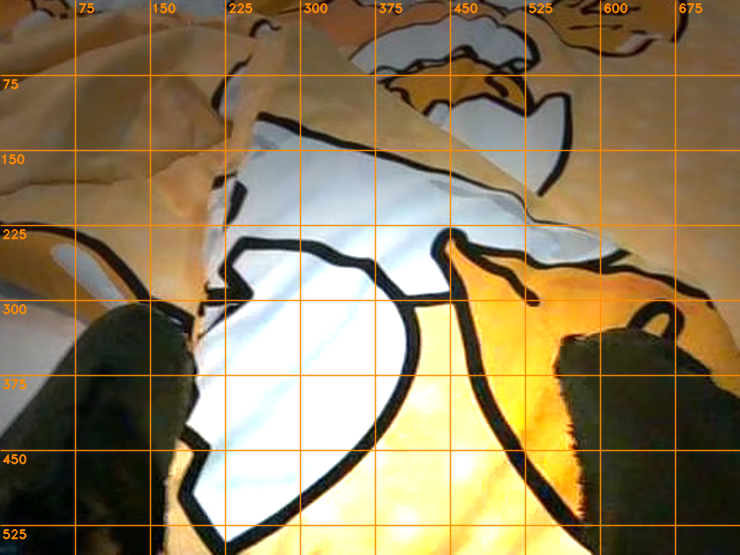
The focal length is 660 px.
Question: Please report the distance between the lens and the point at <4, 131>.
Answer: approx. 342 millimetres

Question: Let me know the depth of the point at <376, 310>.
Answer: approx. 247 millimetres

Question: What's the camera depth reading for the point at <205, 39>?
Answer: approx. 385 millimetres

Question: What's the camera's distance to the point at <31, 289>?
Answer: approx. 316 millimetres

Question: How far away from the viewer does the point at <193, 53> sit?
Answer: approx. 380 millimetres

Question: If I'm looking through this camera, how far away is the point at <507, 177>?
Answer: approx. 347 millimetres

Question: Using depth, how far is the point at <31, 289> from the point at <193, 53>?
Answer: approx. 164 millimetres

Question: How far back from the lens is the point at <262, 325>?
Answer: approx. 243 millimetres

